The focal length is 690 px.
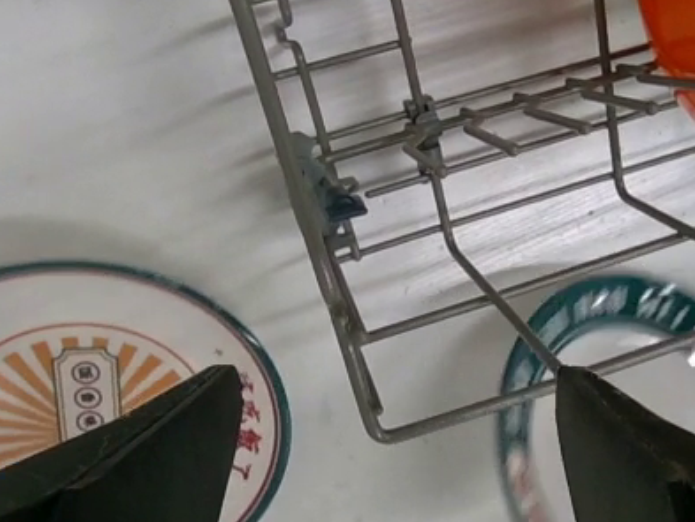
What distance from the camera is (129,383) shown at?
0.344 metres

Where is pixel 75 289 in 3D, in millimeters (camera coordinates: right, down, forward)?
(-123, 13, 329)

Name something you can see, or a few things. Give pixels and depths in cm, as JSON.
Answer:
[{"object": "sunburst plate", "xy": [29, 384], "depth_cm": 33.8}]

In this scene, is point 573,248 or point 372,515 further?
point 372,515

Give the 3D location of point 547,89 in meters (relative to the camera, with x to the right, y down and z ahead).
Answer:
(0.100, -0.085, 0.342)

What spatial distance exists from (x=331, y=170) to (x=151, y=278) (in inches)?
3.92

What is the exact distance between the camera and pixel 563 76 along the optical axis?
341 mm

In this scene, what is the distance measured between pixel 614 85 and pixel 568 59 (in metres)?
0.030

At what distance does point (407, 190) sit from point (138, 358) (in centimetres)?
15.4

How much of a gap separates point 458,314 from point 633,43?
0.165 m

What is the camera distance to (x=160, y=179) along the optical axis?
1.073 feet

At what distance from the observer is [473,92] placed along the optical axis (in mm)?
335

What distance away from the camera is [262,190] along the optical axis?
1.105 feet

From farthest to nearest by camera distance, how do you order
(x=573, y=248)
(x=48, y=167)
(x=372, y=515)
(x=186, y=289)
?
1. (x=372, y=515)
2. (x=573, y=248)
3. (x=186, y=289)
4. (x=48, y=167)

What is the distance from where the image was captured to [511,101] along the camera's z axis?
336mm

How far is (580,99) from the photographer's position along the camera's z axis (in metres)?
0.347

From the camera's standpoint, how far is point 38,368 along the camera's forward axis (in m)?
0.336

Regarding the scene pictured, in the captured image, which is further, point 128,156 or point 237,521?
point 237,521
